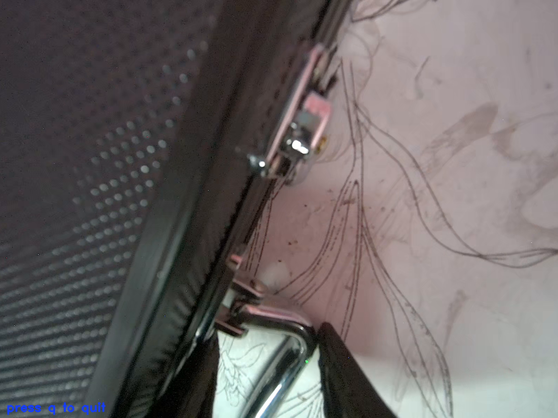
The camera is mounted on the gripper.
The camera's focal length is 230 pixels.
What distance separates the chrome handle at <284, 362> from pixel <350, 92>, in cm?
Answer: About 10.5 centimeters
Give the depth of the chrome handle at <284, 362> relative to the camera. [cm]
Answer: About 10.2 centimeters
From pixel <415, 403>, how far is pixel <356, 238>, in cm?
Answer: About 6.5 centimeters
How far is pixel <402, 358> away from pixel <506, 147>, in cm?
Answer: About 7.9 centimeters
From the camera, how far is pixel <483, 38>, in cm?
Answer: About 7.6 centimeters
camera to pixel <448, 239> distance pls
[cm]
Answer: About 8.6 centimeters
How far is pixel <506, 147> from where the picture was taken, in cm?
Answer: About 7.9 centimeters
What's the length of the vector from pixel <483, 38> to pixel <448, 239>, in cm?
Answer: About 6.1 centimeters
